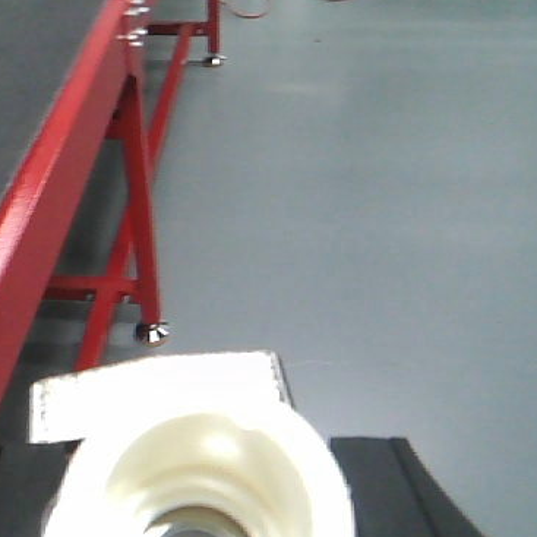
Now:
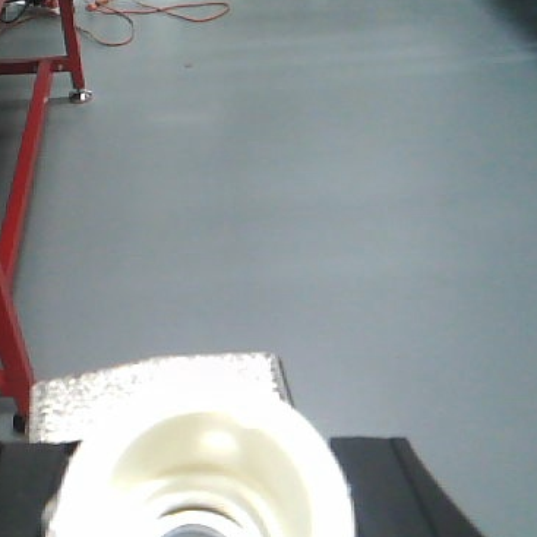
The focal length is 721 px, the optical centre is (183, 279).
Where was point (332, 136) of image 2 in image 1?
[452, 124]
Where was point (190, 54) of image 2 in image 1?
[316, 35]
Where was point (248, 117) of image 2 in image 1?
[367, 99]
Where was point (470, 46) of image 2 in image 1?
out of view
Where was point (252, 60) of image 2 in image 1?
[378, 45]
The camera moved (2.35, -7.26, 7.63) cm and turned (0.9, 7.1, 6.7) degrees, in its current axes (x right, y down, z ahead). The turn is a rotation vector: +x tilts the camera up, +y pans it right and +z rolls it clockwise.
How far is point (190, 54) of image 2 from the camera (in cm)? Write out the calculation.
Match in image 1: (316, 35)
Lens distortion: small
Without the rotation = (316, 35) rotated by (-0.9, -7.1, -6.7) degrees = (197, 42)
Shift in y = 42 - 54 = -12 px
Pixels from centre = 42 - 279 = -237 px
Depth = (focal length * move down - pixels from centre * move ahead) / shift = (721 * (-7.26) - (-237) * 7.63) / (-12) = (-5234.46 - (-1808.31)) / (-12) = -3426.15 / (-12) = 285.5 cm
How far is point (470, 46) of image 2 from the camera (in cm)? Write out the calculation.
Match in image 1: out of view, so can't triangulate
Estimated depth: about 255.4 cm
